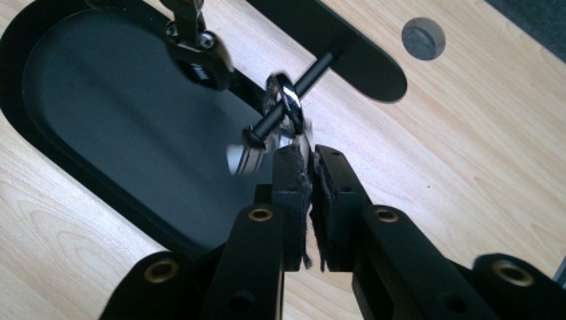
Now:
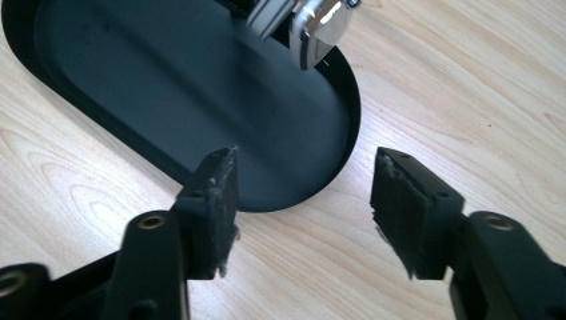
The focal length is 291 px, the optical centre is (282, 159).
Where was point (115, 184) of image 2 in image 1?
[99, 232]
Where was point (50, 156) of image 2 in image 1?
[38, 205]
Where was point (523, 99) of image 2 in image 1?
[459, 163]
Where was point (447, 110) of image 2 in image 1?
[394, 171]
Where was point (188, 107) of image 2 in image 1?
[166, 163]
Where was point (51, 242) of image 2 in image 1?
[40, 282]
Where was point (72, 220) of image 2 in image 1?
[60, 263]
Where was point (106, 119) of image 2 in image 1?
[90, 172]
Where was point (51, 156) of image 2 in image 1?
[39, 205]
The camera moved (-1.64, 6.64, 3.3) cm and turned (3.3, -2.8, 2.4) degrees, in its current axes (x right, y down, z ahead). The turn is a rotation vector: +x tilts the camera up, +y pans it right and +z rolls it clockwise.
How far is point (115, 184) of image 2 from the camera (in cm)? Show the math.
Same point in image 1: (99, 232)
Lens distortion: small
With the camera's turn undone = (99, 232) rotated by (-3.3, 2.8, -2.4) degrees = (119, 255)
Shift in y = 255 − 184 = 71 px
Pixels from centre = 255 − 159 = 96 px
Depth = (focal length × move down − pixels from centre × move ahead) ÷ shift = (291 × 6.64 − 96 × 3.3) ÷ 71 = (1932.24 − 316.8) ÷ 71 = 1615.44 ÷ 71 = 22.8 cm
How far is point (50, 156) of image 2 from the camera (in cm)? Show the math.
Same point in image 1: (38, 205)
Lens distortion: small
With the camera's turn undone = (38, 205) rotated by (-3.3, 2.8, -2.4) degrees = (61, 230)
Shift in y = 230 − 156 = 74 px
Pixels from centre = 230 − 159 = 71 px
Depth = (focal length × move down − pixels from centre × move ahead) ÷ shift = (291 × 6.64 − 71 × 3.3) ÷ 74 = (1932.24 − 234.3) ÷ 74 = 1697.94 ÷ 74 = 22.9 cm
